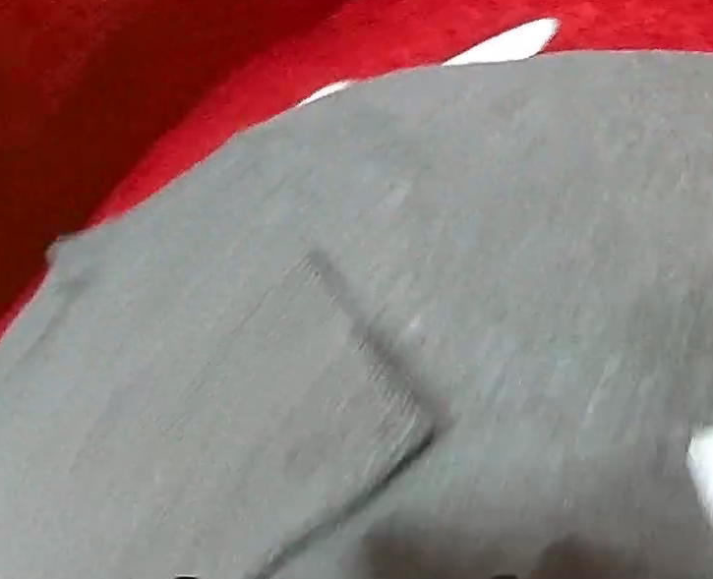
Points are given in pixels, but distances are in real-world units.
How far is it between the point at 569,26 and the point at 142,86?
178 millimetres

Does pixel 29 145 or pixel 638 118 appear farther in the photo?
pixel 29 145

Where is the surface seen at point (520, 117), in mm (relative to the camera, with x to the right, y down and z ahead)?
(48, -53, 171)

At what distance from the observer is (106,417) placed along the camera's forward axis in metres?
0.214

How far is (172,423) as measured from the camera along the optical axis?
19.5cm

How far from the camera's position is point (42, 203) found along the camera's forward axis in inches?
10.50

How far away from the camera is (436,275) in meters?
0.163

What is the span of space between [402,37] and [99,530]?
225mm

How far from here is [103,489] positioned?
20.0cm

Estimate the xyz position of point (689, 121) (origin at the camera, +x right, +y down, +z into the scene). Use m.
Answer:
(0.096, -0.054, 0.155)

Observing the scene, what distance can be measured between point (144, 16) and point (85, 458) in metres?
0.184

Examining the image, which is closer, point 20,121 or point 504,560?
point 504,560

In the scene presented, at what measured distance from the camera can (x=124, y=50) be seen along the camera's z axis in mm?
235

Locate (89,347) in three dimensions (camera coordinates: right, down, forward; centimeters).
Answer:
(-11.0, 2.0, 23.4)

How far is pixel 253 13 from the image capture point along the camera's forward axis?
0.251 m

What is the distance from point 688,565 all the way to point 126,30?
0.268 meters

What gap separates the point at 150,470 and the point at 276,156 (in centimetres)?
11.5

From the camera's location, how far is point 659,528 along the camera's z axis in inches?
4.53

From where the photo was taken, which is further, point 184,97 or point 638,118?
point 184,97

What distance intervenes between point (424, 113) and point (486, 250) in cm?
5.3

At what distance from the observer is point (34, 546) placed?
0.692 feet
